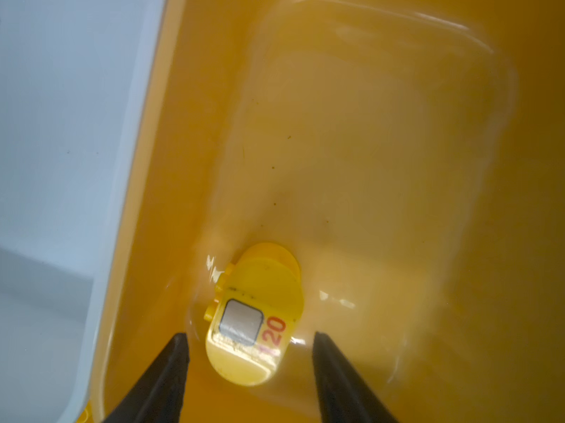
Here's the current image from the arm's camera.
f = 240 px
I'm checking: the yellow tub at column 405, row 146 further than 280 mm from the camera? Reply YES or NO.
NO.
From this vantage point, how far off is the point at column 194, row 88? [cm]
I'd say 9.0 cm.
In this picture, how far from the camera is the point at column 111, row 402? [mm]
Maybe 87 mm.
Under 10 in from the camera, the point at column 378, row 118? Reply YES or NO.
YES.
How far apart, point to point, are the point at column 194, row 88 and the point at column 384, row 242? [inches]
I'd say 4.9 in.
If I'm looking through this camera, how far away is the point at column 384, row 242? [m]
Maybe 0.146 m.
